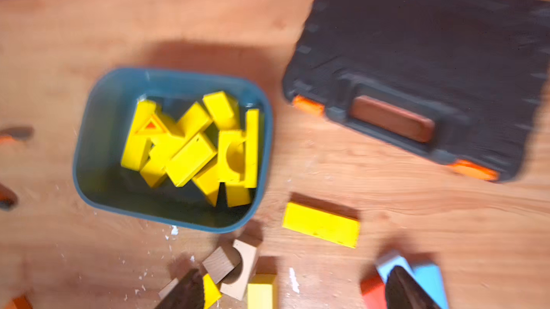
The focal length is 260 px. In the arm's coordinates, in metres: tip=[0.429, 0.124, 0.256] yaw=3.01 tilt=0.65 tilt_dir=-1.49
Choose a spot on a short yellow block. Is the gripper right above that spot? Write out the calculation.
Short yellow block: pixel (329, 227)
Where the gripper would land: (329, 212)
Gap right in the picture ~ -0.001 m
Gap up in the picture ~ -0.016 m
Picture right, in the arm's axes = (cos(yaw), sin(yaw)) = (cos(3.01), sin(3.01)) = (-0.991, 0.131)
Picture up, in the arm's axes = (-sin(yaw), cos(yaw)) = (-0.131, -0.991)
Move = gap right * picture right + gap up * picture up = -0.001 * (-0.991, 0.131) + (-0.016) * (-0.131, -0.991) = (0.003, 0.016) m
Target = tip + move = (0.429, 0.124) + (0.003, 0.016) = (0.432, 0.140) m
Length of the move = sqrt(0.003**2 + 0.016**2) = 0.016 m
Lined up (within 0.02 m)? 0.016 < 0.02, so yes
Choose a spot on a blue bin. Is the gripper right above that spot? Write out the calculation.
Blue bin: pixel (113, 188)
Where the gripper would land: (329, 212)
Gap right in the picture ~ -0.290 m
Gap up in the picture ~ 0.024 m
Picture right, in the arm's axes = (cos(yaw), sin(yaw)) = (cos(3.01), sin(3.01)) = (-0.991, 0.131)
Picture up, in the arm's axes = (-sin(yaw), cos(yaw)) = (-0.131, -0.991)
Move = gap right * picture right + gap up * picture up = -0.290 * (-0.991, 0.131) + 0.024 * (-0.131, -0.991) = (0.284, -0.062) m
Target = tip + move = (0.429, 0.124) + (0.284, -0.062) = (0.713, 0.062) m
Length of the move = sqrt(0.284**2 + (-0.062)**2) = 0.291 m
Lined up (within 0.02 m)? 0.291 >= 0.02, so no
